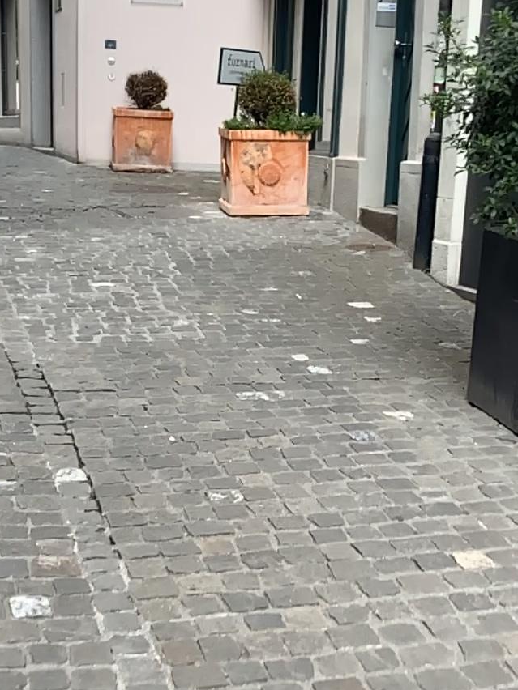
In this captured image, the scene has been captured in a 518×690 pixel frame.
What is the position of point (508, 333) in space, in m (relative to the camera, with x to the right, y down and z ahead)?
(0.79, -0.03, 4.12)

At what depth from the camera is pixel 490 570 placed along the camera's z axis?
3.10 meters

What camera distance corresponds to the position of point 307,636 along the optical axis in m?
2.76

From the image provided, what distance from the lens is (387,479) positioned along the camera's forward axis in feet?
12.1

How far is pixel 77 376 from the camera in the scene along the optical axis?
4.69 metres

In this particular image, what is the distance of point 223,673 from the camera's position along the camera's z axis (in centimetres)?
260

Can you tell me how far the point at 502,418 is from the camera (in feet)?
13.6

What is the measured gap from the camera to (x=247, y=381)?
4701 millimetres

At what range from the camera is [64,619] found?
2.81 m

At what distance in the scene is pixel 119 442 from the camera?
397cm
